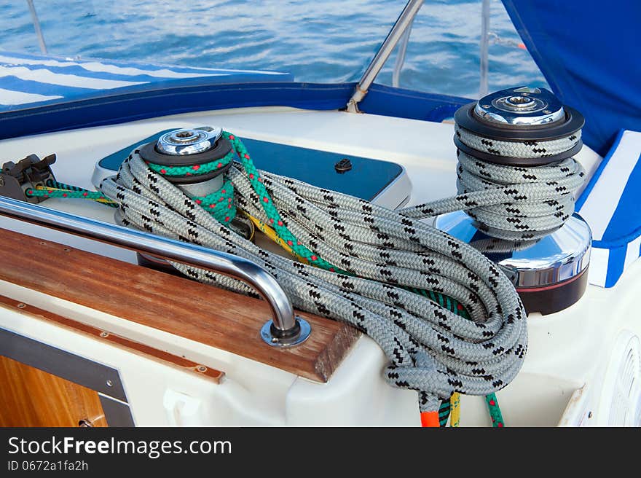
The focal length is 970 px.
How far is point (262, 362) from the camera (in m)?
0.872
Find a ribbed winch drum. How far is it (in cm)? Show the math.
Location: (524, 154)
Edges: (502, 91), (548, 312)
Span in the image = √((548 − 502)² + (312 − 91)²) = 226 px
Actual span ≈ 24.0 cm
Depth = focal length × actual span ÷ span in the image = 970 × 24.0 ÷ 226 = 103.0 cm
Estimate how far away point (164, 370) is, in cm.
90.2
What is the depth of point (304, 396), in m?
0.841
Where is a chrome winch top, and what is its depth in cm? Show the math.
Location: (520, 107)
Edges: (474, 107), (562, 107)
Span in the image = 562 − 474 = 88 px
Actual span ≈ 9.3 cm
Depth = focal length × actual span ÷ span in the image = 970 × 9.3 ÷ 88 = 102.5 cm
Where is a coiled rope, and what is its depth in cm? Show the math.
Location: (359, 270)
Edges: (122, 168), (523, 339)
Span in the image = √((523 − 122)² + (339 − 168)²) = 436 px
Actual span ≈ 45.1 cm
Depth = focal length × actual span ÷ span in the image = 970 × 45.1 ÷ 436 = 100.3 cm
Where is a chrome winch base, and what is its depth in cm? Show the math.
Location: (533, 261)
Edges: (434, 223), (586, 280)
Span in the image = √((586 − 434)² + (280 − 223)²) = 162 px
Actual span ≈ 17.5 cm
Depth = focal length × actual span ÷ span in the image = 970 × 17.5 ÷ 162 = 104.8 cm
